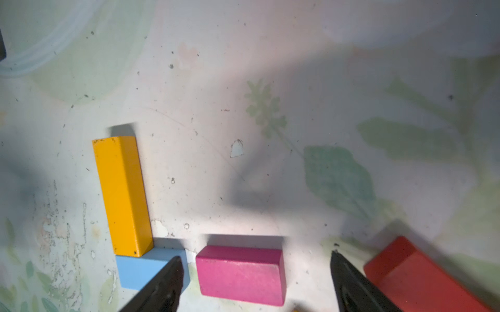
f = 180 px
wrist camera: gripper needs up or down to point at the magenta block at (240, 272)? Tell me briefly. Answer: Down.
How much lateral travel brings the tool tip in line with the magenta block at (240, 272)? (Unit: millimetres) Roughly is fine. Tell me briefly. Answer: 7 mm left or so.
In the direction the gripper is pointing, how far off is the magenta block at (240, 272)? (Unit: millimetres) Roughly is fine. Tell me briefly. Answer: The magenta block at (240, 272): 10 mm.
